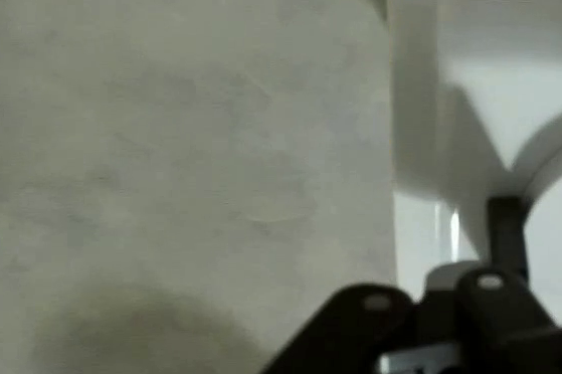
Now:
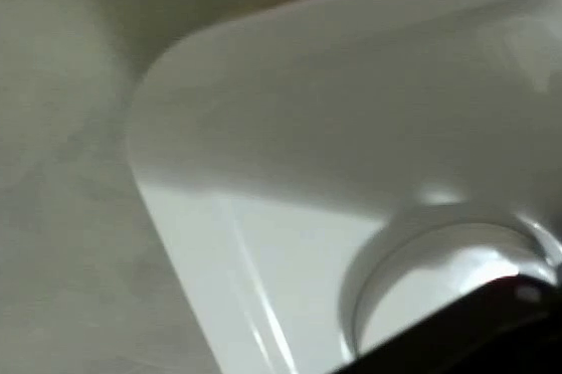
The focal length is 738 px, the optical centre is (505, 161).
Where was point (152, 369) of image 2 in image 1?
[263, 96]
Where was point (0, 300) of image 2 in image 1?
out of view
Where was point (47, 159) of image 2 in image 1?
out of view
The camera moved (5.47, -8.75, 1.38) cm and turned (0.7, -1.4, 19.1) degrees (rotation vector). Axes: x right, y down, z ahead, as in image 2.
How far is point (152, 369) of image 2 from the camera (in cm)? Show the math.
In image 1: (263, 96)
Lens distortion: small
Corrected for the turn = (263, 96) rotated by (-0.7, 1.4, -19.1) degrees = (276, 184)
Disparity in y = 184 - 369 = -185 px
Pixels from centre = 184 - 161 = 23 px
Depth = (focal length × move down - pixels from centre × move ahead) / disparity = (738 × (-8.75) - 23 × 1.38) / (-185) = (-6457.5 - 31.74) / (-185) = -6489.24 / (-185) = 35.1 cm
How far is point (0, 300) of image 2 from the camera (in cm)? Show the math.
In image 1: out of view, so can't triangulate
Depth ≈ 32.7 cm
